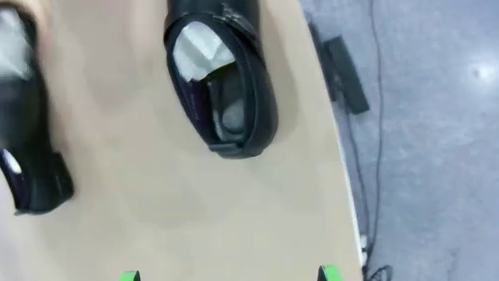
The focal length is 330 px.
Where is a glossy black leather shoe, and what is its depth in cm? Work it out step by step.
Position in the image: (223, 90)
Edge pixels: (167, 65), (261, 48)
Apparent size = √((261 − 167)² + (65 − 48)²) = 96 px
Real size ≈ 8.3 cm
Depth = focal length × real size ÷ apparent size = 330 × 8.3 ÷ 96 = 28.5 cm
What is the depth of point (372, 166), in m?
1.153
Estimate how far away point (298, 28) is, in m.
0.301
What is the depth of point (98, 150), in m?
0.433
